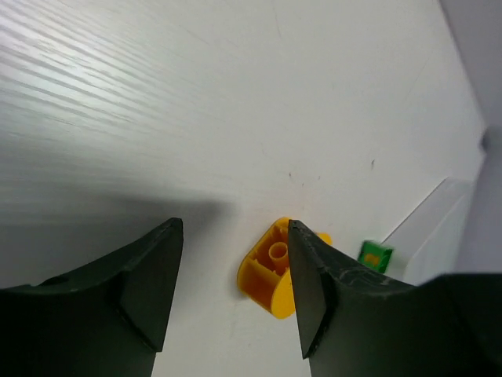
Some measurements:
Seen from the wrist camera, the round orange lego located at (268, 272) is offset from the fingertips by 0.8 inches right.
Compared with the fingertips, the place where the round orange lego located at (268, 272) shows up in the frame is lower.
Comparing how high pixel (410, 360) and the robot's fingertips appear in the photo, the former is lower.
